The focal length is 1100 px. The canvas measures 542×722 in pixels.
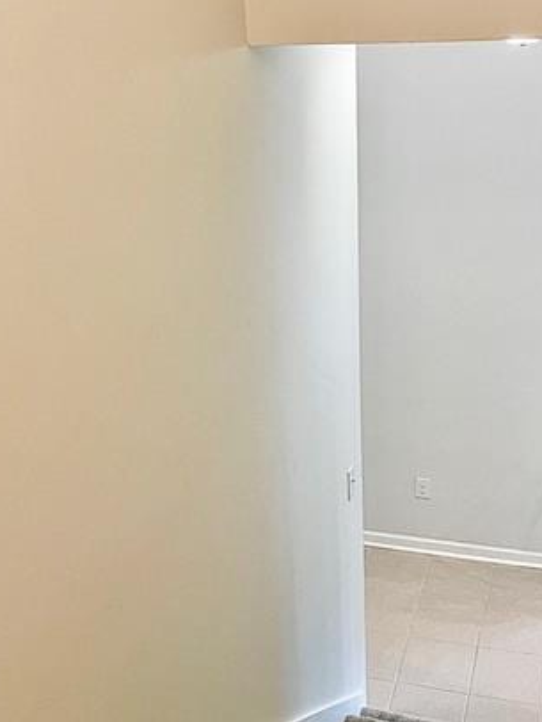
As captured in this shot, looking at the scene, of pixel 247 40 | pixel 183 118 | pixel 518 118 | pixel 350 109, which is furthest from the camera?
pixel 518 118

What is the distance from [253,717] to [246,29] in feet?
6.23

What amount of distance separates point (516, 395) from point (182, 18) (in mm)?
3695

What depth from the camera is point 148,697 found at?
2322mm

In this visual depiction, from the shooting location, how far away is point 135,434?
2.14 m

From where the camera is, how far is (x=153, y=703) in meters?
2.36

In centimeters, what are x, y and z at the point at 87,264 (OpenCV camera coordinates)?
(-31, -16, 187)

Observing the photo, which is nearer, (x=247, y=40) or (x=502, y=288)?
(x=247, y=40)

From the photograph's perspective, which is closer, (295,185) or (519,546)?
(295,185)

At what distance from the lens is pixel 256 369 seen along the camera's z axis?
9.60 feet

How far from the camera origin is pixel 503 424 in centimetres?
561

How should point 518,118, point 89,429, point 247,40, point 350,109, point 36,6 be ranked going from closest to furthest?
point 36,6 → point 89,429 → point 247,40 → point 350,109 → point 518,118

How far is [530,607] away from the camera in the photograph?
5525 millimetres

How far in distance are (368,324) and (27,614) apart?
4.08 m

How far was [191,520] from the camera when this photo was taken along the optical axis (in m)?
2.51

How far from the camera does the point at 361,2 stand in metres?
2.62

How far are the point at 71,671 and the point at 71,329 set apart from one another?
24.6 inches

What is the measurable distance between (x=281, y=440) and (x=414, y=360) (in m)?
2.53

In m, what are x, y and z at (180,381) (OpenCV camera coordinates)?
(-0.20, 0.04, 2.36)

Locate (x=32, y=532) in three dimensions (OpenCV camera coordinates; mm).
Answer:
(-387, 279, 1762)

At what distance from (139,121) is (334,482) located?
2.23 metres

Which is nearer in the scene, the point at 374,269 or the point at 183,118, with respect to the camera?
the point at 183,118

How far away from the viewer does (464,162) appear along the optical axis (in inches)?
207
